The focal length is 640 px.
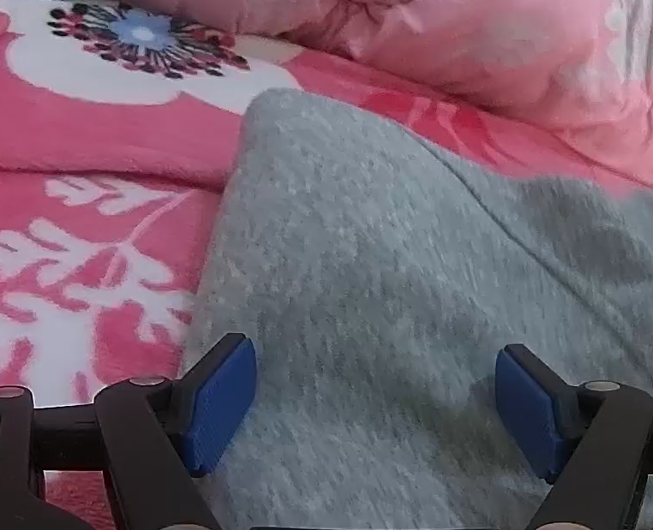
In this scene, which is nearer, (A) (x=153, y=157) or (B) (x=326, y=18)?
(A) (x=153, y=157)

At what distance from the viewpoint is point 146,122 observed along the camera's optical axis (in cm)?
29.5

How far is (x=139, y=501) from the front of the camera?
0.239 ft

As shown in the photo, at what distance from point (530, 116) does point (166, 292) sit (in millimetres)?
391

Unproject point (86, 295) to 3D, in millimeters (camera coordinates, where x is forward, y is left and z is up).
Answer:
(183, 71, -10)

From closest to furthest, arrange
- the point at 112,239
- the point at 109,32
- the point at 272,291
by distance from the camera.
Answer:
1. the point at 272,291
2. the point at 112,239
3. the point at 109,32

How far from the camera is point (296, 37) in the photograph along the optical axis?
46.0 cm

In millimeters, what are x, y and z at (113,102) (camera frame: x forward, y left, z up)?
(303, 108, 79)

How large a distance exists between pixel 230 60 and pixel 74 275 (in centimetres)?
26.8

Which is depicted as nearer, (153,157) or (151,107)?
(153,157)

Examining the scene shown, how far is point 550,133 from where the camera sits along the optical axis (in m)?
0.51

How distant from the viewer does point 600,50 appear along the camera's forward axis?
0.46 m

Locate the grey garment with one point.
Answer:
(458,290)

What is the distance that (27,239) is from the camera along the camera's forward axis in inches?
7.58

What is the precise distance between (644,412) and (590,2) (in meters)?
0.45

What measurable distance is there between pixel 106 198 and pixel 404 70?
1.007 ft

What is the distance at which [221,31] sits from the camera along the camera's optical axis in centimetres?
42.8

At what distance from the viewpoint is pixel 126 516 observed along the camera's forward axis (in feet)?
0.23
